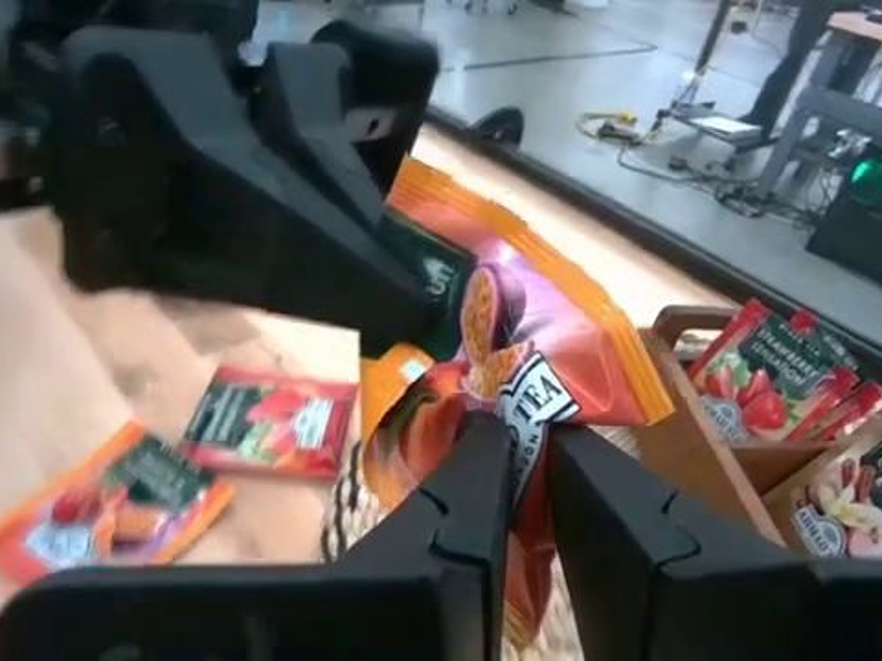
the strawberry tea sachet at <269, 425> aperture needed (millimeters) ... 75
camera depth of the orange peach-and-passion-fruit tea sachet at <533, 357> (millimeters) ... 102
